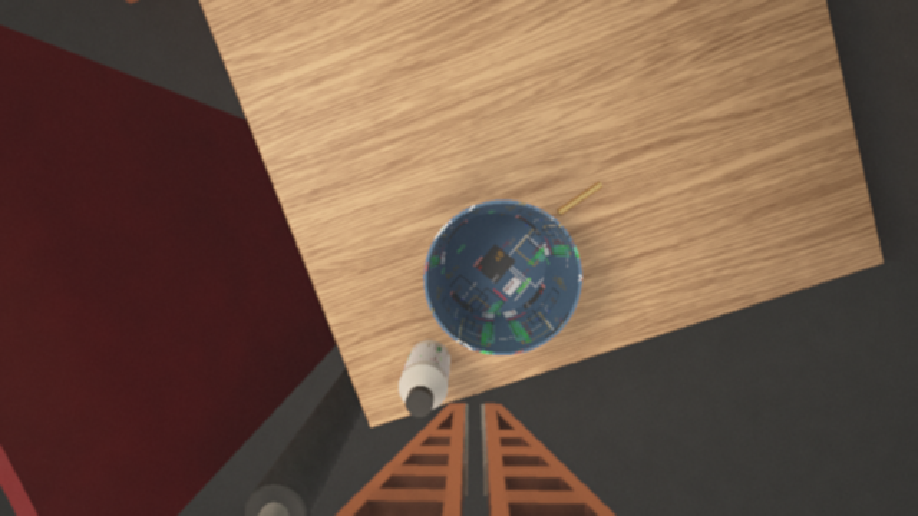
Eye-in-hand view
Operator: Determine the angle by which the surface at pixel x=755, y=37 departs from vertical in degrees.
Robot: ~90 deg
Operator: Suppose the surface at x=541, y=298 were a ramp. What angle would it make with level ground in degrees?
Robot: ~80 deg
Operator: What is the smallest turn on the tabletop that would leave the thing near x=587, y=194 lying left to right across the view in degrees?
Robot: ~35 deg
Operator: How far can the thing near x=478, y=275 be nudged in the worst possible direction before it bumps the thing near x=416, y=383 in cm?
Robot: ~5 cm
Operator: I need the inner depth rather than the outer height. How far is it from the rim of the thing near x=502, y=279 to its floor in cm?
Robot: ~11 cm
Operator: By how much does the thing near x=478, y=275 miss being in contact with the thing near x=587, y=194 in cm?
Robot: ~3 cm
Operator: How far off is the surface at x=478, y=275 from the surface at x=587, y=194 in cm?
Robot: ~17 cm
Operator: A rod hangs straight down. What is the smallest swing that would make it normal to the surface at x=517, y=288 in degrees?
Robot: ~0 deg
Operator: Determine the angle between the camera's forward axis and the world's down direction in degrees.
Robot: ~8 deg
